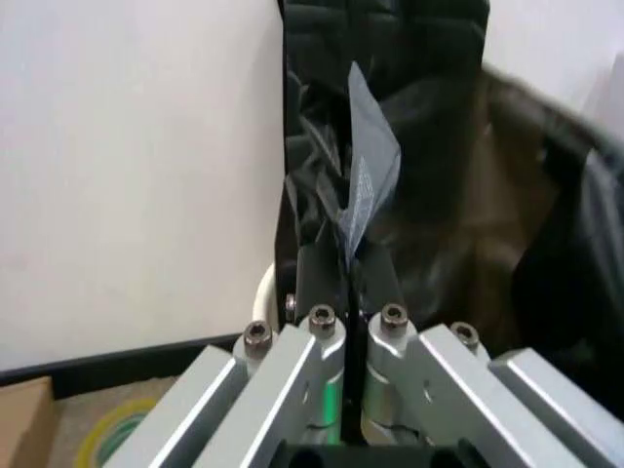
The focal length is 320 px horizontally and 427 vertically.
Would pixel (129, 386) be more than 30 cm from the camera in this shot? yes
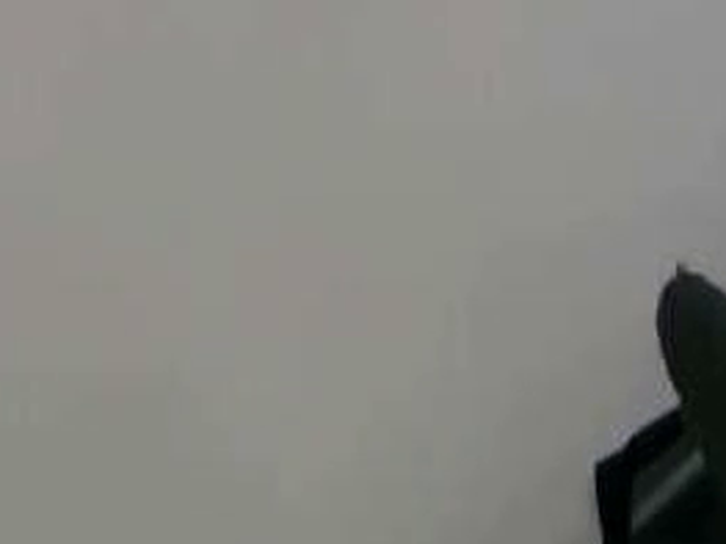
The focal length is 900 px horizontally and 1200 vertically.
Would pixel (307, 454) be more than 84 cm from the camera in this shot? no
